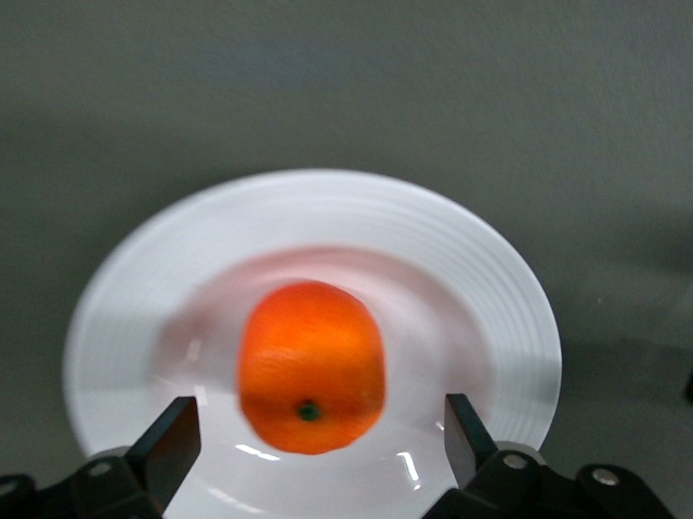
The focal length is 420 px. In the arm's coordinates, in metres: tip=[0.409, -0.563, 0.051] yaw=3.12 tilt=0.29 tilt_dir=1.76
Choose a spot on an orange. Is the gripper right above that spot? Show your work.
Orange: pixel (311, 357)
Spot straight below the gripper: (323, 422)
Offset right in the picture ≈ -0.003 m
Offset up in the picture ≈ 0.033 m
Picture right, in the arm's axes = (cos(yaw), sin(yaw)) = (cos(3.12), sin(3.12)) = (-1.000, 0.022)
Picture up, in the arm's axes = (-sin(yaw), cos(yaw)) = (-0.022, -1.000)
Move = offset right × picture right + offset up × picture up = -0.003 × (-1.000, 0.022) + 0.033 × (-0.022, -1.000) = (0.002, -0.033) m
Target = tip + move = (0.409, -0.563) + (0.002, -0.033) = (0.411, -0.596) m
Distance to move = √(0.002² + (-0.033)²) = 0.033 m
Lined up (within 0.02 m)? 0.033 ≥ 0.02, so no
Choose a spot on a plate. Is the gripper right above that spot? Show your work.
Plate: pixel (460, 308)
Spot straight below the gripper: (323, 422)
Offset right in the picture ≈ 0.062 m
Offset up in the picture ≈ 0.030 m
Picture right, in the arm's axes = (cos(yaw), sin(yaw)) = (cos(3.12), sin(3.12)) = (-1.000, 0.022)
Picture up, in the arm's axes = (-sin(yaw), cos(yaw)) = (-0.022, -1.000)
Move = offset right × picture right + offset up × picture up = 0.062 × (-1.000, 0.022) + 0.030 × (-0.022, -1.000) = (-0.063, -0.029) m
Target = tip + move = (0.409, -0.563) + (-0.063, -0.029) = (0.346, -0.592) m
Distance to move = √((-0.063)² + (-0.029)²) = 0.069 m
Lined up (within 0.02 m)? 0.069 ≥ 0.02, so no
